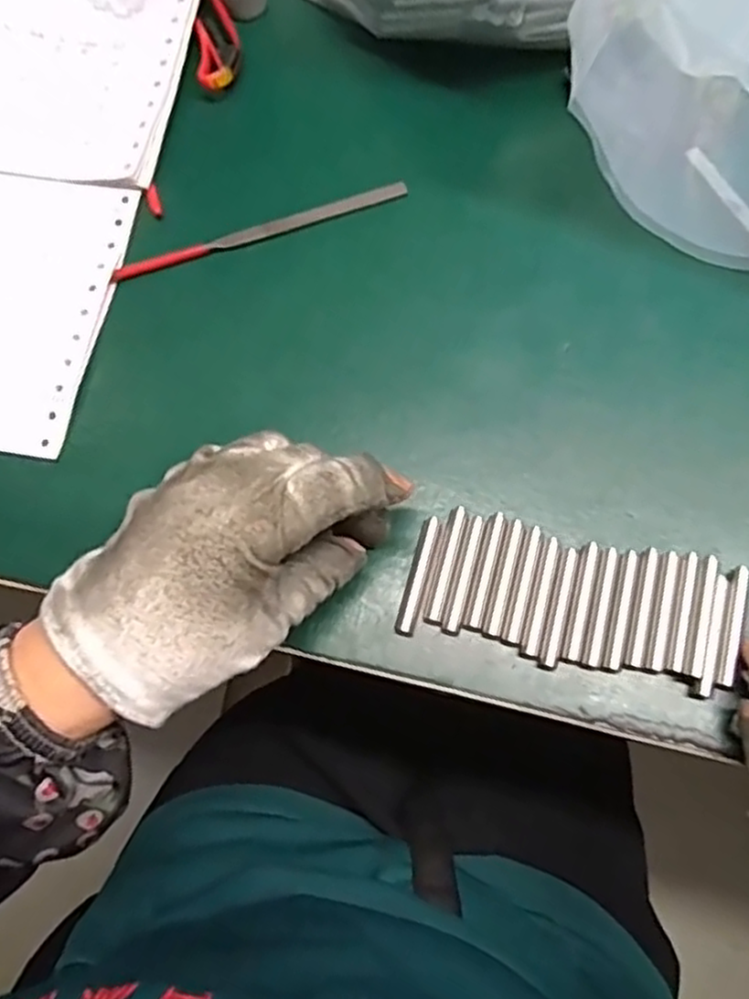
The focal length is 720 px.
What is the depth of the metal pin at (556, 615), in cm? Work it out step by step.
Edges: (573, 548), (546, 666)
Actual span ≈ 4.8 cm
Apparent span = √((573 − 546)² + (666 − 548)²) = 121 px
Depth = focal length × actual span / apparent span = 720 × 4.8 / 121 = 28.6 cm
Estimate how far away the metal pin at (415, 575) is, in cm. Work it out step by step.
Edges: (434, 516), (402, 635)
Actual span ≈ 5.0 cm
Apparent span = √((434 − 402)² + (635 − 516)²) = 123 px
Depth = focal length × actual span / apparent span = 720 × 5.0 / 123 = 29.3 cm
